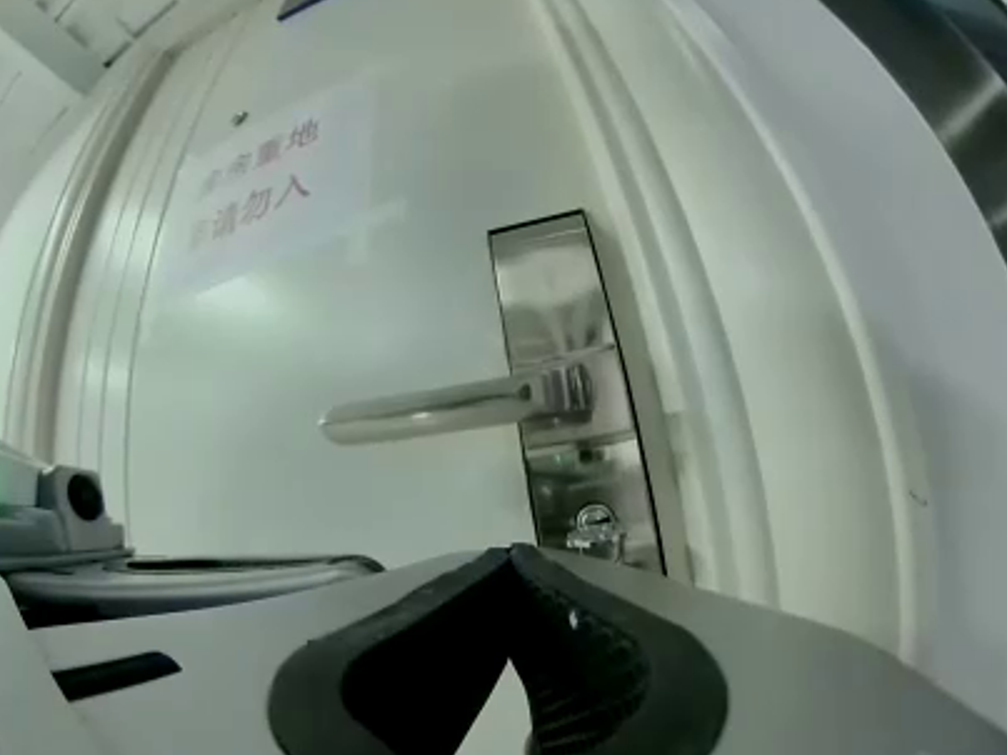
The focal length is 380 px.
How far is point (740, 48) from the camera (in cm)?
19.8
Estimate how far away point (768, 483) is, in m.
0.16
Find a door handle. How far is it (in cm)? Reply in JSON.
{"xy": [555, 391], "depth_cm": 16.3}
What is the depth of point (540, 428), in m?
0.21
